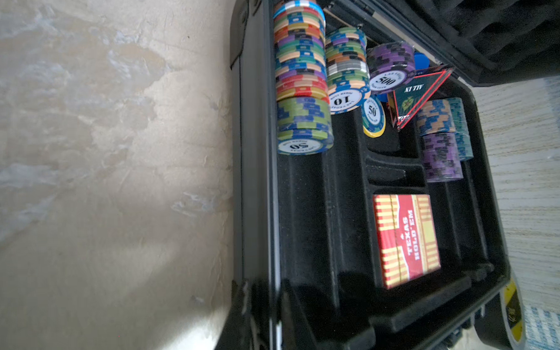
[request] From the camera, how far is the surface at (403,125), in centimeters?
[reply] ~23.1 centimeters
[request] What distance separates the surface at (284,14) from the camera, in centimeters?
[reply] ~12.0 centimeters
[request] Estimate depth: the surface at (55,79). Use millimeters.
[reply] ~84 millimeters
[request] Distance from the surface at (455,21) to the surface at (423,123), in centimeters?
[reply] ~9.3 centimeters
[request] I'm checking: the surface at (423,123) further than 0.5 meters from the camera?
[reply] no
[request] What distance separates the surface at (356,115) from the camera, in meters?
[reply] ~0.167 meters
